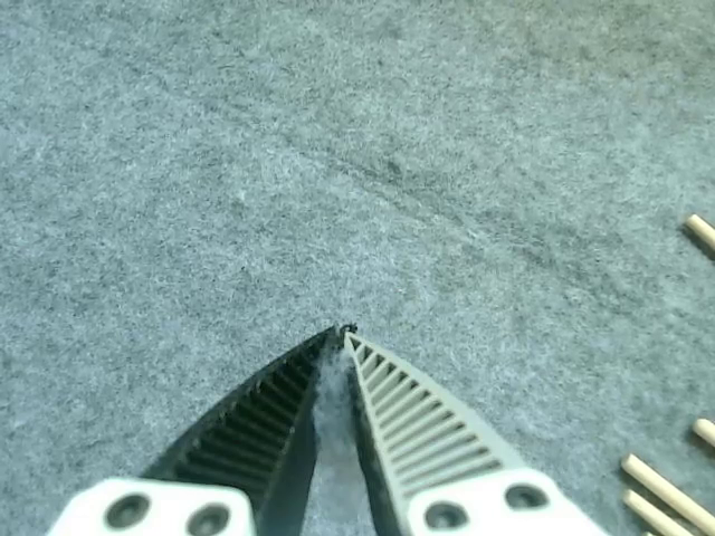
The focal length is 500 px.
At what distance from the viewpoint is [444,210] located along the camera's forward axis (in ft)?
0.62

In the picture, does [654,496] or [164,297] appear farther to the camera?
[164,297]

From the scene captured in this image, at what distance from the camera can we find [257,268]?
0.613 feet

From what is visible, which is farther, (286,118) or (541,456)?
(286,118)

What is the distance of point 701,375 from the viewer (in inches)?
6.59

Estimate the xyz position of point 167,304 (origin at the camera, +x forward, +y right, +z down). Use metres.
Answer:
(0.185, -0.069, 0.013)

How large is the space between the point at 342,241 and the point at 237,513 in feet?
0.41

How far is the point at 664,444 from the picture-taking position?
162 millimetres

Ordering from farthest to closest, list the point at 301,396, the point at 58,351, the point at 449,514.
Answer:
1. the point at 58,351
2. the point at 301,396
3. the point at 449,514

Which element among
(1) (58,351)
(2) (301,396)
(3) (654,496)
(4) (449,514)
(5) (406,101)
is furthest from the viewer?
(5) (406,101)

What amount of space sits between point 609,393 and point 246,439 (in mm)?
128

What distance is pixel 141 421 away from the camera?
173 mm

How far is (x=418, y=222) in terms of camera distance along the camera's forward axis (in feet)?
0.62

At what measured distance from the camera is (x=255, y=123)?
20.5 centimetres

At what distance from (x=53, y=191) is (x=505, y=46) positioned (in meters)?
0.19

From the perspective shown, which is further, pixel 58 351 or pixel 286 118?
pixel 286 118

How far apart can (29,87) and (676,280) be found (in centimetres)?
26.9

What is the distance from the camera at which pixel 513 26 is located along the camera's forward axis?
211 mm

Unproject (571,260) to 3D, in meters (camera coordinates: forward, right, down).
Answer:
(0.181, 0.077, -0.003)

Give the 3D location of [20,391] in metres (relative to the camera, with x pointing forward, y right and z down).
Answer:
(0.179, -0.119, 0.044)

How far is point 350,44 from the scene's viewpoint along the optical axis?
214mm

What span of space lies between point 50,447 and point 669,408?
207 millimetres
